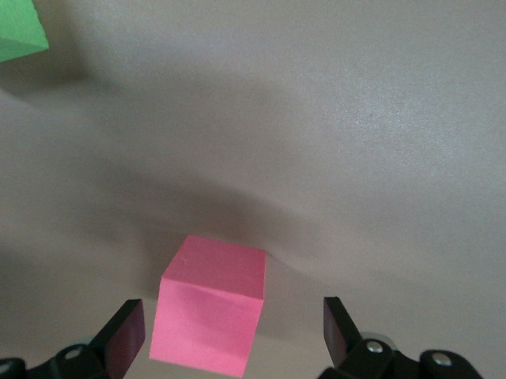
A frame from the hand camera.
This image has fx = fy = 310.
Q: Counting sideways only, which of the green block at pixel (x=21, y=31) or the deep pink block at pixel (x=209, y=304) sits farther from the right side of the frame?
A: the green block
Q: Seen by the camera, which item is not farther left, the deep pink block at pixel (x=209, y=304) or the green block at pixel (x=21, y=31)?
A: the deep pink block
